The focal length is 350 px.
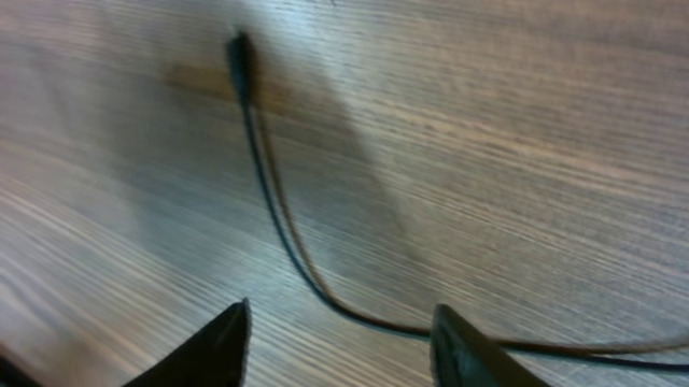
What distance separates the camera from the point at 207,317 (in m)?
0.242

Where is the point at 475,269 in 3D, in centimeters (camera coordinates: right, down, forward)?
(6.3, 3.6, 16.3)

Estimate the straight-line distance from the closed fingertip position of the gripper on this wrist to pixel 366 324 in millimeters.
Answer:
105

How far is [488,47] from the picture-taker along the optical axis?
0.468 ft

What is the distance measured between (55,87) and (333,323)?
0.868 feet

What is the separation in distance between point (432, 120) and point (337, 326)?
0.409ft

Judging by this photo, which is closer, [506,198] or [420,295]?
[506,198]

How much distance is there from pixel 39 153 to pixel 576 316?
1.255ft

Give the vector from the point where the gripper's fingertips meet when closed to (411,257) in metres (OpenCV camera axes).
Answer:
(0.035, -0.002, 0.079)

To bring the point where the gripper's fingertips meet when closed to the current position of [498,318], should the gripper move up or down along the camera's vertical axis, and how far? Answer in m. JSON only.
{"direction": "down", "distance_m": 0.024}

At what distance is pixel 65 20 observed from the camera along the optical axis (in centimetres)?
23.9

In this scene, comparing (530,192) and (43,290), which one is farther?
(43,290)

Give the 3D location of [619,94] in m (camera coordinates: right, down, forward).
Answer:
(0.104, -0.037, 0.129)

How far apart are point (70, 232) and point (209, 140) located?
0.178 meters

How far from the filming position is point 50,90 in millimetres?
260

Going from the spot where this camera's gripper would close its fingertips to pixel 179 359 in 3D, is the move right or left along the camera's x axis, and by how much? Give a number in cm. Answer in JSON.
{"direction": "left", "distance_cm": 2.9}

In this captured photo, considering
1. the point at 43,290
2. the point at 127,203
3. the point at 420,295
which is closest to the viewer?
the point at 420,295

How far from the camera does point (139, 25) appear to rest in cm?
21.3

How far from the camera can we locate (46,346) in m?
0.346

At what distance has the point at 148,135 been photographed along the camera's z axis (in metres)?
0.229

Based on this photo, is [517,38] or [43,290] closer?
[517,38]

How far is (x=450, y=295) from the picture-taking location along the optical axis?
0.170 meters

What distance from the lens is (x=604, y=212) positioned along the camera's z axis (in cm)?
13.8

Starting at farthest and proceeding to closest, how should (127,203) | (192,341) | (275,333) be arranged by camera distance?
(127,203) > (275,333) > (192,341)

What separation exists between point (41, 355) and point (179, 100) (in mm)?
336

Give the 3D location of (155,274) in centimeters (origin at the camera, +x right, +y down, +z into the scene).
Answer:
(-13.6, 6.0, 25.5)

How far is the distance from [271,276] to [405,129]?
4.66 inches
